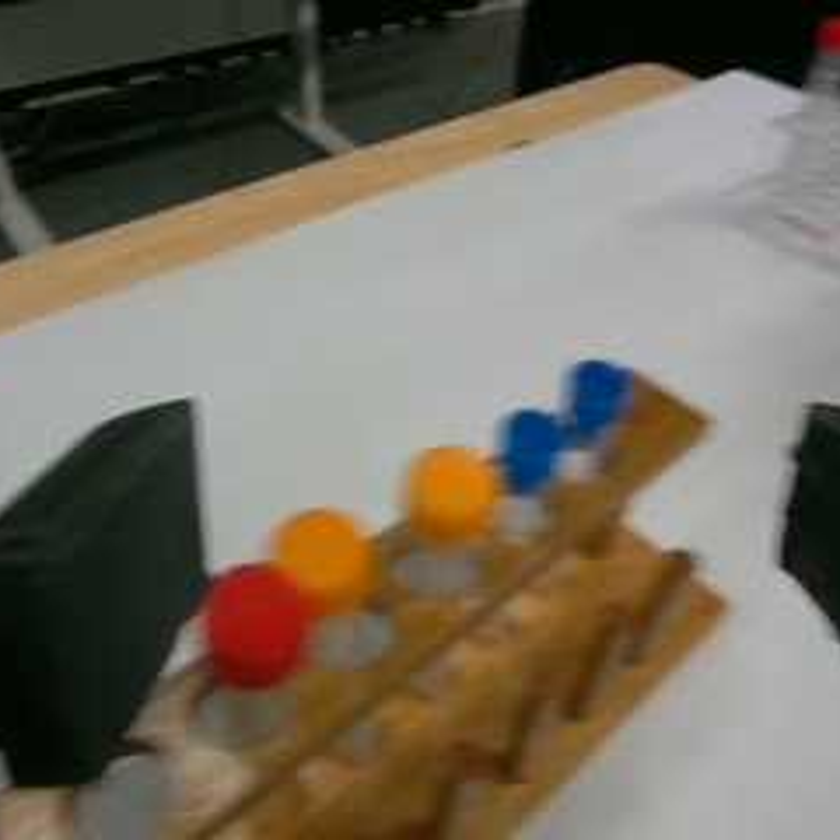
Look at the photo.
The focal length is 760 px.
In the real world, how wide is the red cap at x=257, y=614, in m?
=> Close to 0.018m.
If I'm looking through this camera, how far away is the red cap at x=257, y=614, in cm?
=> Approximately 13.6cm.
